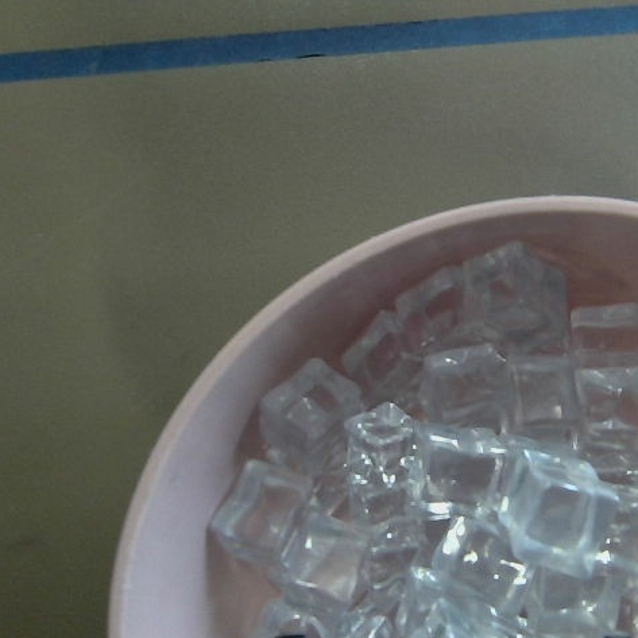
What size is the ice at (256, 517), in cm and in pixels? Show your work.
Actual size ≈ 2.9 cm
Opposite edges: (234, 556), (286, 469)
Size in the image = sqrt((286 - 234)^2 + (556 - 469)^2) = 101 px
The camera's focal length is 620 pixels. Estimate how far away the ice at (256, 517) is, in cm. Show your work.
Depth = focal length * actual size / size in the image = 620 * 2.9 / 101 = 17.8 cm
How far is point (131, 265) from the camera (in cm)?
22.9
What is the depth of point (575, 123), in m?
0.237
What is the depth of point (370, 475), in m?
0.186
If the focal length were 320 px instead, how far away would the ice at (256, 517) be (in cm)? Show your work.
Depth = focal length * actual size / size in the image = 320 * 2.9 / 101 = 9.2 cm
